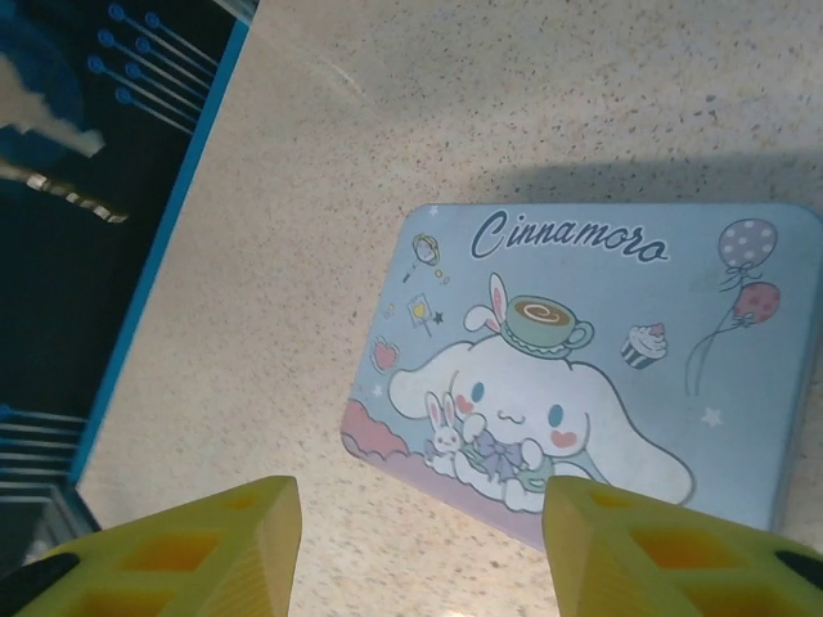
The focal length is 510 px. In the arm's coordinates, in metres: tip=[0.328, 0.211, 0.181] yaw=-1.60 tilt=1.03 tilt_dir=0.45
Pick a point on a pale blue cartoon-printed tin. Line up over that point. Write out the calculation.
Pale blue cartoon-printed tin: at (621, 346)
Going straight down, the gripper lands at: (661, 514)
Error right in the image: about 0.016 m, after correcting for the viewing angle (in raw pixels, the point is left of the landing spot)
Error up in the image: about 0.053 m
Image right, in the arm's axes = (cos(yaw), sin(yaw)) = (cos(-1.60), sin(-1.60)) = (-0.029, -1.000)
Image up, in the arm's axes = (-sin(yaw), cos(yaw)) = (1.000, -0.029)
Move = error right * image right + error up * image up = 0.016 * (-0.029, -1.000) + 0.053 * (1.000, -0.029) = (0.053, -0.018) m
Goal = tip + move = (0.328, 0.211) + (0.053, -0.018) = (0.381, 0.193) m
Length of the move = sqrt(0.053^2 + (-0.018)^2) = 0.056 m
Lined up before the move (within 0.02 m)? 0.056 >= 0.02, so no
